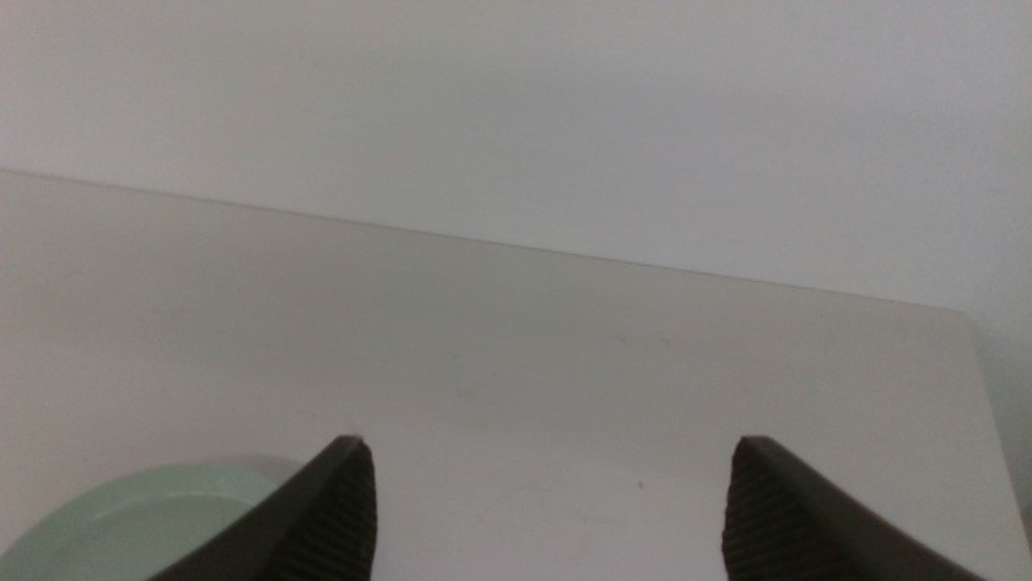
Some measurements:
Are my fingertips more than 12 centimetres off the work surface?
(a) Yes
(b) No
(a) Yes
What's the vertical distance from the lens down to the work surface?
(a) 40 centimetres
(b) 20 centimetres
(a) 40 centimetres
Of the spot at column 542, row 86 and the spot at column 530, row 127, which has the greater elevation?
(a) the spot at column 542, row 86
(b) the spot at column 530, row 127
(a) the spot at column 542, row 86
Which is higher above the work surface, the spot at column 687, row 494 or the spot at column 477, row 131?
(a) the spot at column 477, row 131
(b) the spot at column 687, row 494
(a) the spot at column 477, row 131
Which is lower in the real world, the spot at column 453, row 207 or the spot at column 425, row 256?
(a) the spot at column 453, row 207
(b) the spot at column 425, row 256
(b) the spot at column 425, row 256
